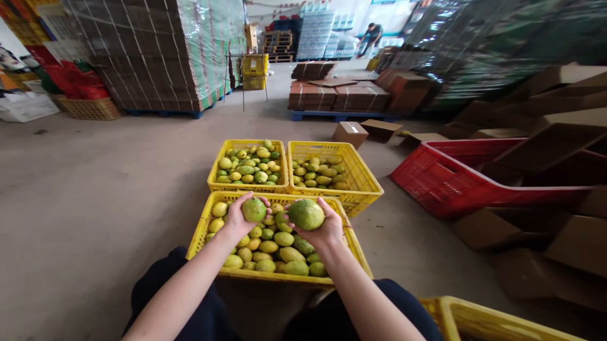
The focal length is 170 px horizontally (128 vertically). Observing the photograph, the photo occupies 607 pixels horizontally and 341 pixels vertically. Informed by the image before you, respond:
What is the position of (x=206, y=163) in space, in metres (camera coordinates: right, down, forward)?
(-0.642, -0.073, 1.065)

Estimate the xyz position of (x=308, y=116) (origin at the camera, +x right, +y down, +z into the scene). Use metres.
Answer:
(0.022, -0.725, 1.961)

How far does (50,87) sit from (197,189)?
252.9 centimetres

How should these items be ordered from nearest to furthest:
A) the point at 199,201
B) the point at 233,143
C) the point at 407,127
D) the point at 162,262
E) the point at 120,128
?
the point at 162,262 → the point at 199,201 → the point at 233,143 → the point at 120,128 → the point at 407,127

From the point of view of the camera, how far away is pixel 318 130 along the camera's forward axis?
1867mm

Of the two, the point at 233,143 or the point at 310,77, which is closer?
the point at 233,143

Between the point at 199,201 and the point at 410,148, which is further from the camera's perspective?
the point at 410,148

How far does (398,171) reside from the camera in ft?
4.642

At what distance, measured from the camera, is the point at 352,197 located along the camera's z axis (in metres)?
0.845

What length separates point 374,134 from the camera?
6.137 ft

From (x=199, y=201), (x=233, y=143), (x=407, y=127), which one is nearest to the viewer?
(x=199, y=201)

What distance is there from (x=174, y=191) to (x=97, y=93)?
6.368ft

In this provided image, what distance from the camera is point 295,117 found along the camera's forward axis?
1877 mm

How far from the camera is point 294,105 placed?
1824 mm

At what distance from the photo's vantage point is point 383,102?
203.8 centimetres

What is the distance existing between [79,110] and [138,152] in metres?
1.394

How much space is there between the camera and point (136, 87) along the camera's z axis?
1340 mm

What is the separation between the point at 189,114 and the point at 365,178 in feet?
6.310

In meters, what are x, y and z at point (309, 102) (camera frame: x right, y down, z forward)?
(0.033, -0.856, 1.849)

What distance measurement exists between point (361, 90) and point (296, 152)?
1.299m

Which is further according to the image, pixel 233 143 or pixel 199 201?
pixel 233 143

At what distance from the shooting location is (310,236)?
13.48 inches

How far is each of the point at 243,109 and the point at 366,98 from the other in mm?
1239
